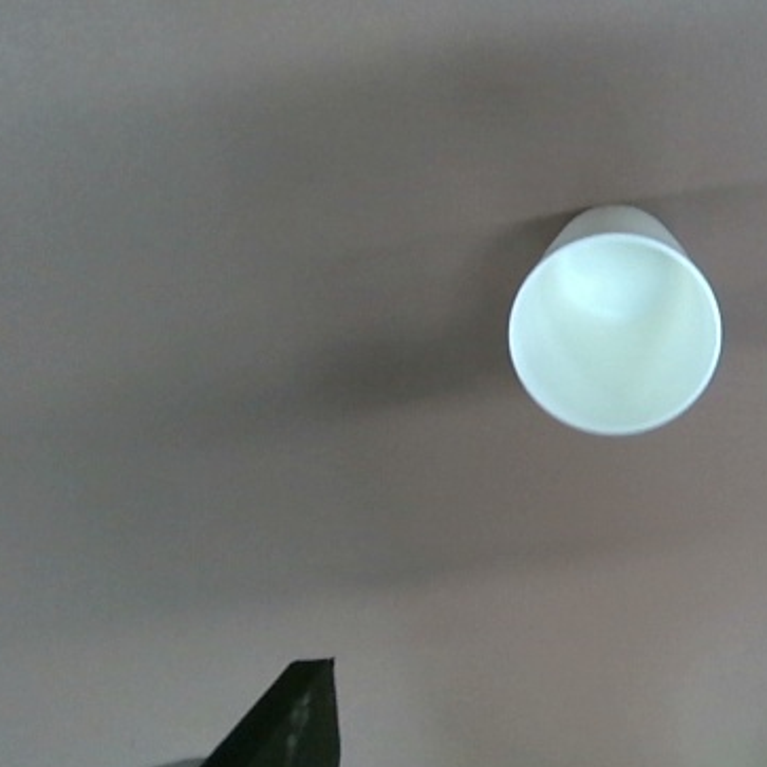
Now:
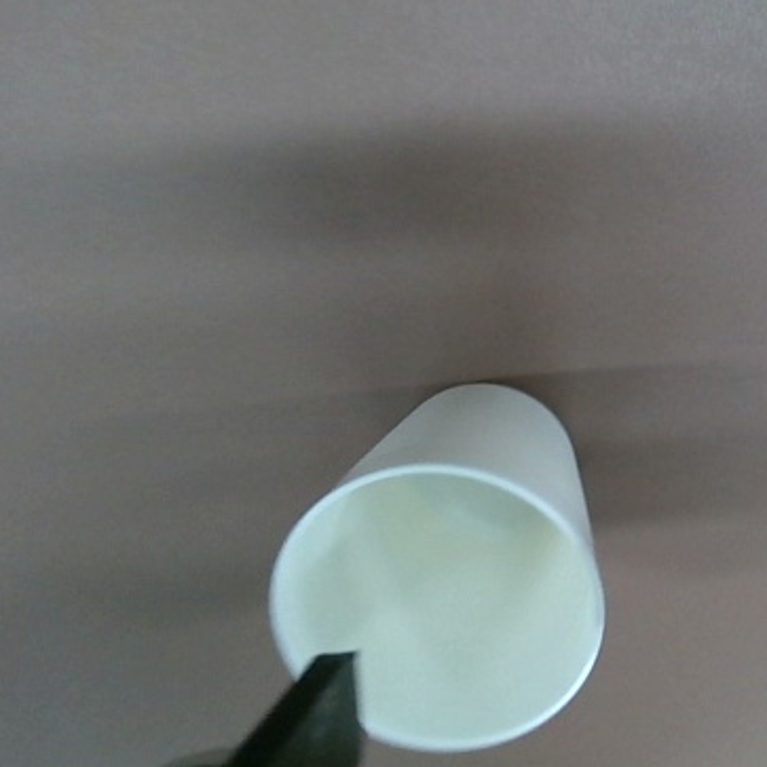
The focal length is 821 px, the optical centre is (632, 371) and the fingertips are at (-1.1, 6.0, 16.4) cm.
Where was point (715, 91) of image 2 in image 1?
out of view
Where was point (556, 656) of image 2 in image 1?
[685, 373]
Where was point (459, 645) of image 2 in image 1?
[615, 380]
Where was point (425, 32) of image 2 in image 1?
out of view
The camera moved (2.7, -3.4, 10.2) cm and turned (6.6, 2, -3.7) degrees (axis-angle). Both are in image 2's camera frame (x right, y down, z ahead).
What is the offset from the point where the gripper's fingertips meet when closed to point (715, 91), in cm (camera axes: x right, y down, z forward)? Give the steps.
Match in image 1: out of view, so can't triangulate
Depth ≈ 22.7 cm
Right of the camera = (x − centre x) × depth ÷ focal length = (715 − 632) × 22.7 ÷ 821 = 2.3 cm
Down from the camera = (y − centre y) × depth ÷ focal length = (91 − 371) × 22.7 ÷ 821 = -7.7 cm
From the fingertips = (right, down, depth) − fingertips = (2.3, -7.7, 22.7) − (-1.1, 6.0, 16.4) = (3.4, -13.7, 6.3) cm
Between the fingers? no
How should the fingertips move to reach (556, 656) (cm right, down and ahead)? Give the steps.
Match in image 1: (685, 373)
Lens distortion: small
Corrected for the turn = (685, 373) rotated by (-6.6, -2, 3.7) degrees = (653, 470)
Parallax in y = 470 − 656 = -186 px
Pixels from centre = 470 − 371 = 99 px
Depth = (focal length × move down − pixels from centre × move ahead) ÷ parallax = (821 × (-3.4) − 99 × 10.2) ÷ (-186) = (-2791.4 − 1009.8) ÷ (-186) = -3801.2 ÷ (-186) = 20.4 cm
Right of the camera = (x − centre x) × depth ÷ focal length = (556 − 632) × 20.4 ÷ 821 = -1.9 cm
Down from the camera = (y − centre y) × depth ÷ focal length = (656 − 371) × 20.4 ÷ 821 = 7.1 cm
From the fingertips = (right, down, depth) − fingertips = (-1.9, 7.1, 20.4) − (-1.1, 6.0, 16.4) = (-0.8, 1.1, 4.0) cm
Between the fingers? no
